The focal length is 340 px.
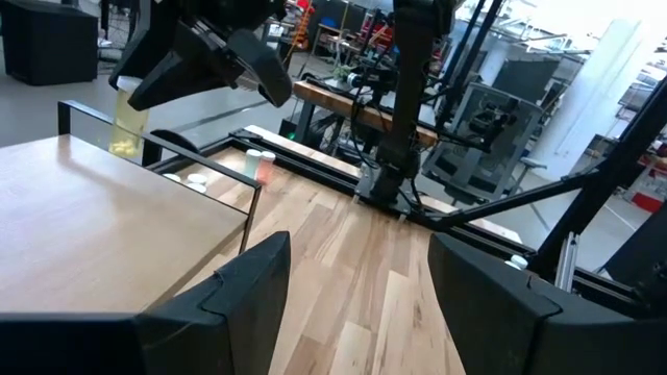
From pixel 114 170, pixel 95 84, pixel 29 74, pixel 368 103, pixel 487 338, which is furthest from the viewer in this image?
pixel 95 84

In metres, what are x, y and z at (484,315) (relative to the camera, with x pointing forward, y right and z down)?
(0.075, 0.033, 0.028)

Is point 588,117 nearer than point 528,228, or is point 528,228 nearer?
point 528,228

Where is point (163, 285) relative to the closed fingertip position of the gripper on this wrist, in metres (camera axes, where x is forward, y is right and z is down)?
(0.099, -0.117, 0.041)

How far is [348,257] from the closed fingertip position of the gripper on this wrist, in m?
0.443

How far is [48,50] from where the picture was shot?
2.514 meters

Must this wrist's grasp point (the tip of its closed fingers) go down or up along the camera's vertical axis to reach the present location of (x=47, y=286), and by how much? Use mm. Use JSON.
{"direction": "down", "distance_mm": 34}

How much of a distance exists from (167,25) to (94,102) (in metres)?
2.990

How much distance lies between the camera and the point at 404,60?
21.67 inches

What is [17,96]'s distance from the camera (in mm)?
2341

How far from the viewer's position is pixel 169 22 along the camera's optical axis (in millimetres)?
291

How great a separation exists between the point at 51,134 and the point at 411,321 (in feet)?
8.258

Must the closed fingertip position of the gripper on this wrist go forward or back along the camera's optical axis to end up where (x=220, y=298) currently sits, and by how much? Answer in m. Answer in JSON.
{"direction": "back", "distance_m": 0.046}

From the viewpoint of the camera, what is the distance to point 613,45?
11.753ft

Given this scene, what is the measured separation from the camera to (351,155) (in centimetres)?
257.7

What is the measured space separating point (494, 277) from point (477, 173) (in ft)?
6.838

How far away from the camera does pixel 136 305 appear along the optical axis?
191mm

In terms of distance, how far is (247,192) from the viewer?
24.41 inches

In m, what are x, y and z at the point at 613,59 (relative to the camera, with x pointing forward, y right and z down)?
(3.599, 2.997, -1.405)

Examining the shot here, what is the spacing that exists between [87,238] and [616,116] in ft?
16.573

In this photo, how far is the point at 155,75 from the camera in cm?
27.7

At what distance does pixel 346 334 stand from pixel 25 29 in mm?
3218

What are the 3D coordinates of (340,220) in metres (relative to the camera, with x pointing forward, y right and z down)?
(0.639, 0.009, 0.057)

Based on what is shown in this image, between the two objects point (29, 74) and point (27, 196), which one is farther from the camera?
point (29, 74)

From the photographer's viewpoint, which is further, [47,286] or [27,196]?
[27,196]

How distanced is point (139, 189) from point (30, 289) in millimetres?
117

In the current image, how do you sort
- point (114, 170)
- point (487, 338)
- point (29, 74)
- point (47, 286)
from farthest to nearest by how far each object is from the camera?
point (29, 74), point (114, 170), point (47, 286), point (487, 338)
